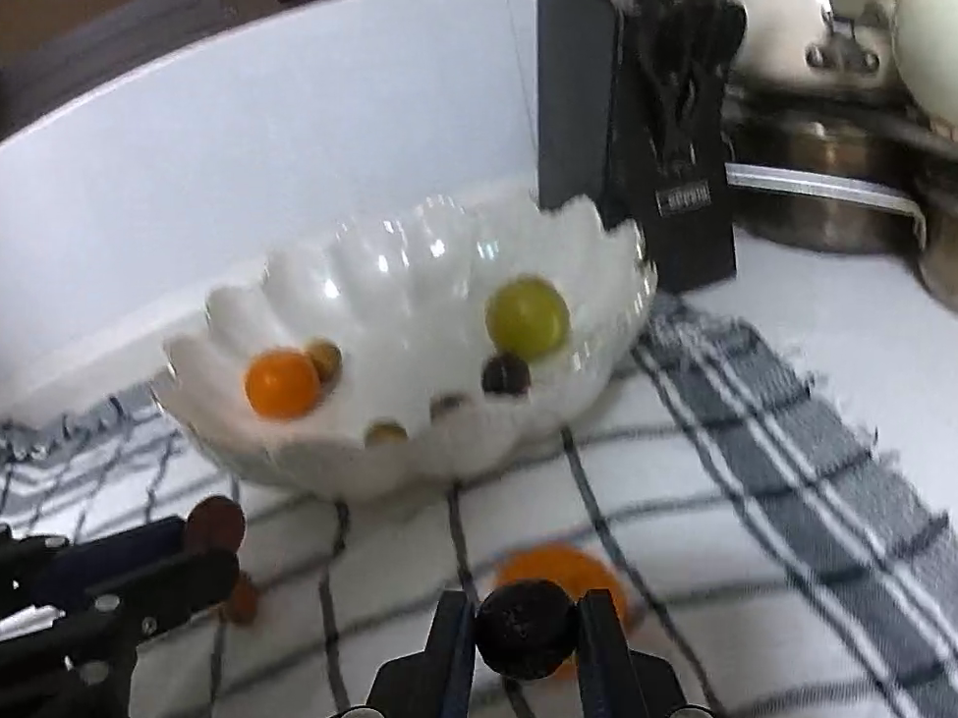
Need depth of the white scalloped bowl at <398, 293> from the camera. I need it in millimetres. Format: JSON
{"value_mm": 415}
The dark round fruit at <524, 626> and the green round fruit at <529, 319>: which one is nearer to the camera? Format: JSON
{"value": "dark round fruit"}
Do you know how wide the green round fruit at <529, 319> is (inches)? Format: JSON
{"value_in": 1.8}
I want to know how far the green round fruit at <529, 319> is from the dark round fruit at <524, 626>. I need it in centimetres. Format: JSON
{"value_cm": 23.0}
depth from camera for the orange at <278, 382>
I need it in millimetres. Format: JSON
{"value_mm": 319}
